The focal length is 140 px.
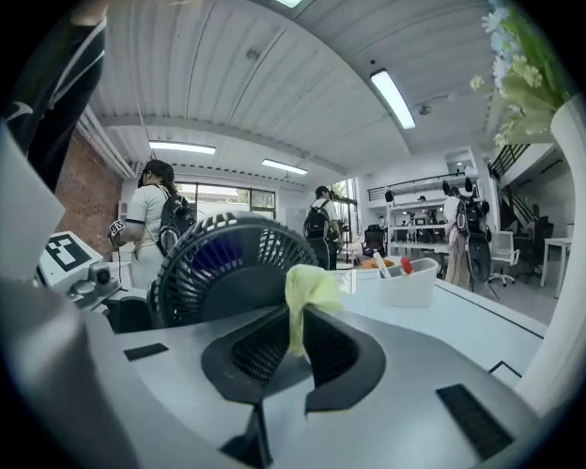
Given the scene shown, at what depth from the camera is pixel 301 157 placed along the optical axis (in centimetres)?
299.2

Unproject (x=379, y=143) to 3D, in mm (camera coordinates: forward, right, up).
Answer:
(2404, 1818, 1932)

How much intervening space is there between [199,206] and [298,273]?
4.483 meters

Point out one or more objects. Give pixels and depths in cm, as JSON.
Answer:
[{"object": "yellow-green cloth", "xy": [307, 290], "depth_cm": 10.2}]

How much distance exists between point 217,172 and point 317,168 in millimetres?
2808

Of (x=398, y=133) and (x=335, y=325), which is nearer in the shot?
(x=335, y=325)

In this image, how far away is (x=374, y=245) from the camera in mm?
3018

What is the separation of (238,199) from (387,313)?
462.4cm

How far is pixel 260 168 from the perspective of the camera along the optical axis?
12.360 ft

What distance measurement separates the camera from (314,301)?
3.95 inches

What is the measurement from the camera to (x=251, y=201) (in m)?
4.514

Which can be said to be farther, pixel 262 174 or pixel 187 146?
pixel 262 174

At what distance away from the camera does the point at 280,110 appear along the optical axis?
5.805 ft

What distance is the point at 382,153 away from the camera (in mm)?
2779

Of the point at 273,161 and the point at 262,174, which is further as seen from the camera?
the point at 262,174

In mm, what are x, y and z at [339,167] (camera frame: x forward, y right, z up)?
(3745, 1327, 1923)

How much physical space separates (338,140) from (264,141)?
1.482 metres

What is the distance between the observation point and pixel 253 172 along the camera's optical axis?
3.990 metres
